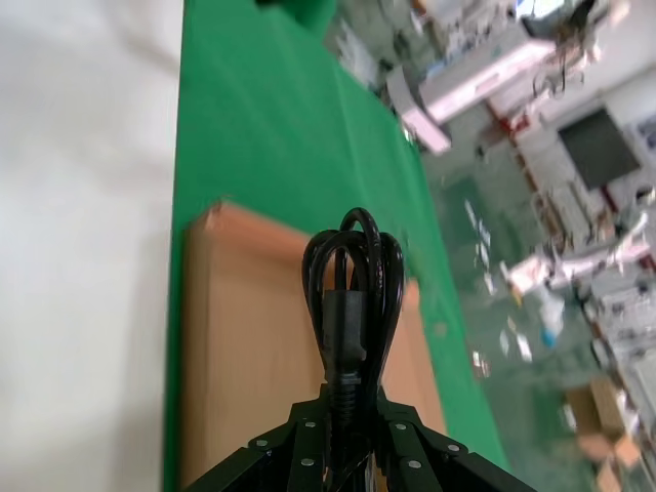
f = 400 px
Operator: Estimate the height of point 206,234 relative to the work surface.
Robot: 0.032 m
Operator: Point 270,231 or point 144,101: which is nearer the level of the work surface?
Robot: Point 144,101
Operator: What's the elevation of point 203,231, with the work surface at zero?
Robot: 0.027 m
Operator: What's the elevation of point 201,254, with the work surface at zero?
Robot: 0.025 m
